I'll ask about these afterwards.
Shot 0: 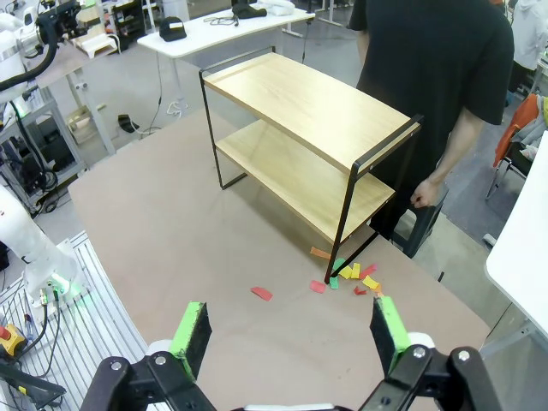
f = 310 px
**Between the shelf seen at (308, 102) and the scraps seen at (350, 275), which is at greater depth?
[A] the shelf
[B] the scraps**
B

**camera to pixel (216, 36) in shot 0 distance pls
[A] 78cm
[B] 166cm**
B

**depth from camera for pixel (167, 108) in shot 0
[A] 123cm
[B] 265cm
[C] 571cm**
B

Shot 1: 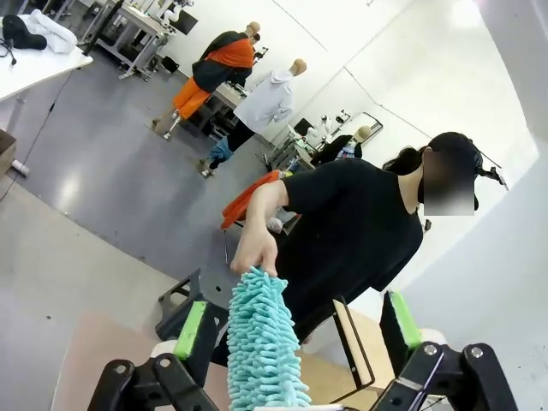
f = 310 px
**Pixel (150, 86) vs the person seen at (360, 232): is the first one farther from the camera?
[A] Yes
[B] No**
A

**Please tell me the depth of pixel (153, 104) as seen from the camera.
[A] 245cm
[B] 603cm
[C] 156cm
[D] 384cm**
D

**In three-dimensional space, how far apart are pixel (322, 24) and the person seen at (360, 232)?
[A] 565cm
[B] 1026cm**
A

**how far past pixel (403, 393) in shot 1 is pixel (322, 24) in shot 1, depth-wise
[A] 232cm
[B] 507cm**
B

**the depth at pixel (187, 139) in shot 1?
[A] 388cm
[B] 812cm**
A

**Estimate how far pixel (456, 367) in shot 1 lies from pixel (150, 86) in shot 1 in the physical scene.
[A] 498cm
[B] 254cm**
A

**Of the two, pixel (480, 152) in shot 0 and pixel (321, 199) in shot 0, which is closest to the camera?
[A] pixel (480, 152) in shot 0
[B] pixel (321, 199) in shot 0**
B

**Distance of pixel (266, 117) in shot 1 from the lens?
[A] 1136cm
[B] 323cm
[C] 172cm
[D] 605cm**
B

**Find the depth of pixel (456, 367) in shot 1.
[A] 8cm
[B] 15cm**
A

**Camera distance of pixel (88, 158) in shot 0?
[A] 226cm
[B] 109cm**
A

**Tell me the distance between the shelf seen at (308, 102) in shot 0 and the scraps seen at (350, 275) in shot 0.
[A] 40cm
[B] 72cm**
A

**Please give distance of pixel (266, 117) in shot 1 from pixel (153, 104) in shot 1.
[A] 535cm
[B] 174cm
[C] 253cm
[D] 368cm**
B

